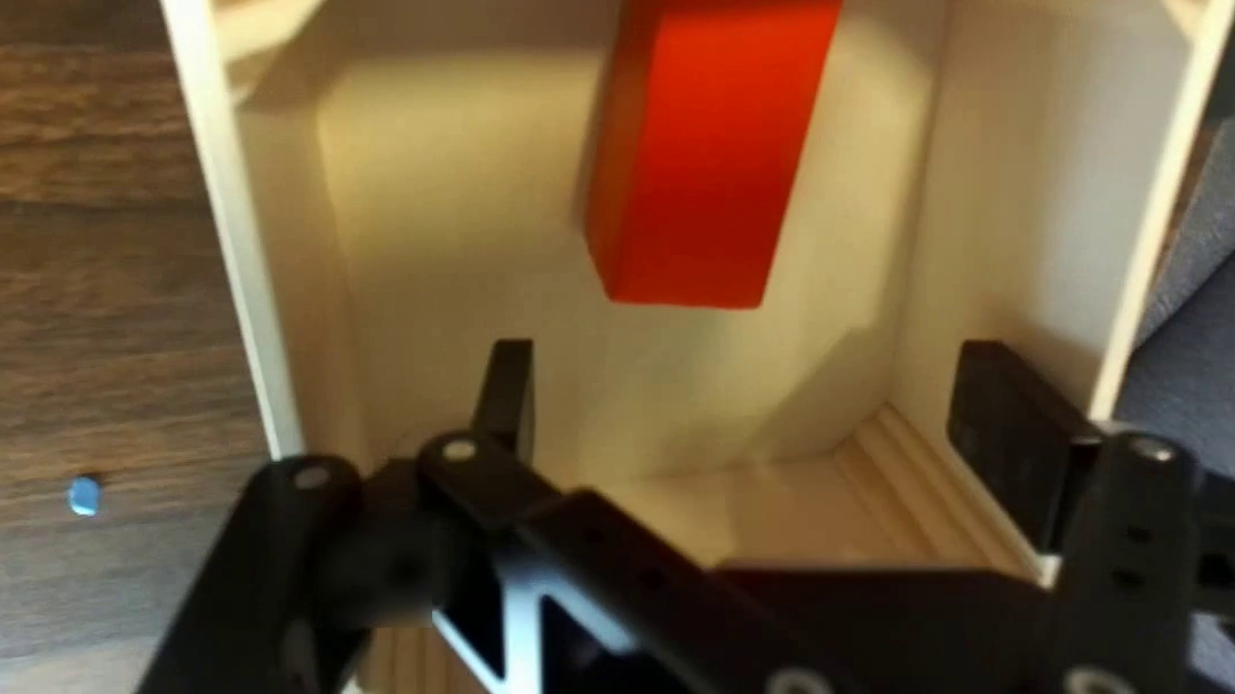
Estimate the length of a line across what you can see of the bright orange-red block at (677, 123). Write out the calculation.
Physical span: about 4.0 cm
Edges: (597, 105), (802, 152)
Apparent span = sqrt((802 - 597)^2 + (152 - 105)^2) = 210 px
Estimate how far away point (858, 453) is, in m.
0.21
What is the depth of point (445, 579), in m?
0.12
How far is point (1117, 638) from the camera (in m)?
0.07
